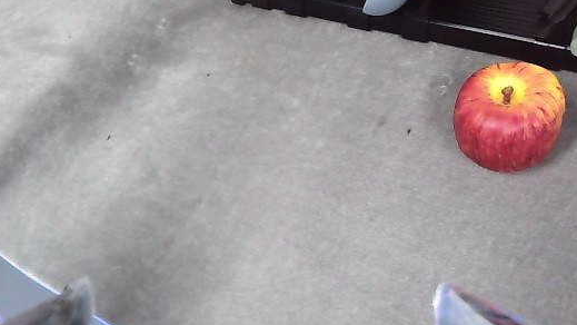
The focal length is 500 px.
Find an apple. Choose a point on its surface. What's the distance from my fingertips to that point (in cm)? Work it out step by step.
Where the fingertips would meet: at (267, 297), depth ≈ 13.4 cm
Apple: at (509, 108), depth ≈ 32.8 cm
Forward = object depth - fingertip depth = 32.8 - 13.4 = 19.4 cm
Right of the fingertips ≈ 15.7 cm
Down from the fingertips ≈ -8.6 cm
Distance = √(forward² + right² + down²) = √(19.4² + 15.7² + (-8.6)²) = 26.4 cm
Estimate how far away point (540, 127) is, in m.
0.32
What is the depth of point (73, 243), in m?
0.47
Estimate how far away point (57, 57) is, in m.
0.60
